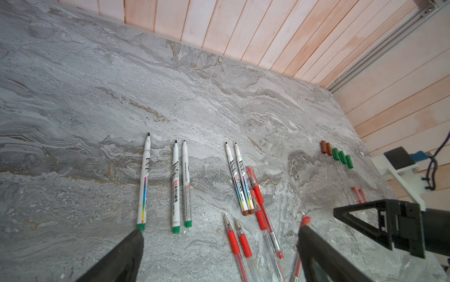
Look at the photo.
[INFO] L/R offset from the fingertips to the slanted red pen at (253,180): 6 cm right
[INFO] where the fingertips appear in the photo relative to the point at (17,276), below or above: above
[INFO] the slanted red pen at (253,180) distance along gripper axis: 18 cm
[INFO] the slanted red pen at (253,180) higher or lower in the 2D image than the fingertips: higher
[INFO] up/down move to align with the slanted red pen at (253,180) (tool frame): 11 cm down
